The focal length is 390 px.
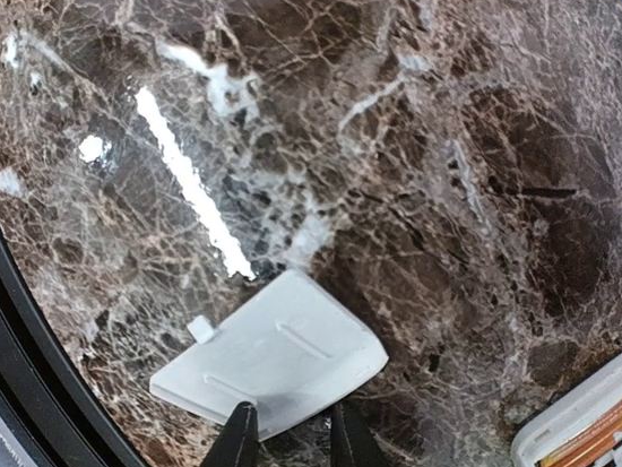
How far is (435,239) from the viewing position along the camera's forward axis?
0.294ft

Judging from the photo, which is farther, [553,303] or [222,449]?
[553,303]

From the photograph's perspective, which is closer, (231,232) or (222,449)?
(222,449)

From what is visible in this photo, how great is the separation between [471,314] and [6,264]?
139 mm

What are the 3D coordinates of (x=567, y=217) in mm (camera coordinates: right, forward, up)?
(67, 87, 4)

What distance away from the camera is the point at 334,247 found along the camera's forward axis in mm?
91

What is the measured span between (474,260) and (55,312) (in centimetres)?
11.9

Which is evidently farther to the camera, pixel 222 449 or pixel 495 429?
pixel 495 429

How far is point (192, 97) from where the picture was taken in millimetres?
86

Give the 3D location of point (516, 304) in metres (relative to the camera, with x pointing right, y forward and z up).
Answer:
(0.054, 0.091, -0.019)

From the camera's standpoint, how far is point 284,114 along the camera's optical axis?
0.09 metres

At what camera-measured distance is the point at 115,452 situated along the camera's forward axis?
0.352ft

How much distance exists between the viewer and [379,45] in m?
0.08

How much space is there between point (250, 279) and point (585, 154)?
93mm

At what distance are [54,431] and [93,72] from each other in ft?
0.41

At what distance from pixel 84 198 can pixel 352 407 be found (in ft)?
0.29

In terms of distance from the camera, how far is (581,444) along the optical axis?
84 millimetres

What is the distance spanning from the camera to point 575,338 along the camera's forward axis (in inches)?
3.64

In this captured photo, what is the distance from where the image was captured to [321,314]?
9.3 centimetres

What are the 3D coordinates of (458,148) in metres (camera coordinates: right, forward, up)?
(0.035, 0.086, 0.020)

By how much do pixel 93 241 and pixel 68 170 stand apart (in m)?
0.02
